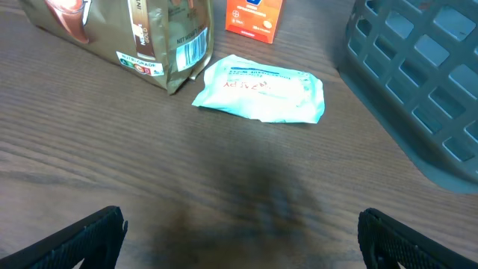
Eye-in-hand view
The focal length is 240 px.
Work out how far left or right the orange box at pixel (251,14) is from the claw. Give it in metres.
From here, 0.013 m to the right.

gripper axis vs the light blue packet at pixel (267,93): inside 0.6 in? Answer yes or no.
No

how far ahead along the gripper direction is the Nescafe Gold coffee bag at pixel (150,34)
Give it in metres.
Approximately 0.144 m.

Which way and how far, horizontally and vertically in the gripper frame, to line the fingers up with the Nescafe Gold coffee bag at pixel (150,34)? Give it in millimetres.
Move the gripper 74 mm to the left and 59 mm up.

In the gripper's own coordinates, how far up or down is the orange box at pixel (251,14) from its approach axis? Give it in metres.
The up/down offset of the orange box at pixel (251,14) from the tool axis, in the end effector's frame, is 0.075 m up.

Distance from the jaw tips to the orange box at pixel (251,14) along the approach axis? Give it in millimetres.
Roughly 267 mm ahead of the tips.

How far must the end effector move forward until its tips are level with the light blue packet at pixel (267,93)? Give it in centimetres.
Around 15.7 cm to go.

